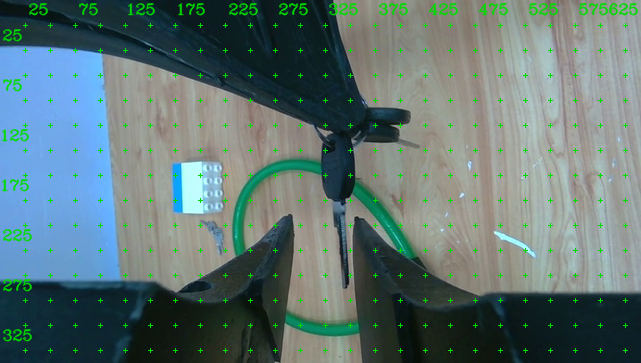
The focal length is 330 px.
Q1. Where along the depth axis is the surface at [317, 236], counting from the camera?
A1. 35.4 centimeters.

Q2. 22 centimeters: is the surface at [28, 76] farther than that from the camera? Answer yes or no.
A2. Yes.

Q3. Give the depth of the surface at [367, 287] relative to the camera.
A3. 8.8 centimeters.

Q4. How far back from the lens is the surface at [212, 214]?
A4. 43.4 centimeters.

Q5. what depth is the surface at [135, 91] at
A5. 51.8 centimeters.

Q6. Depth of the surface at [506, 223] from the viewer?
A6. 26.3 centimeters.

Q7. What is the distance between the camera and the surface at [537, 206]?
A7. 25.2 centimeters.

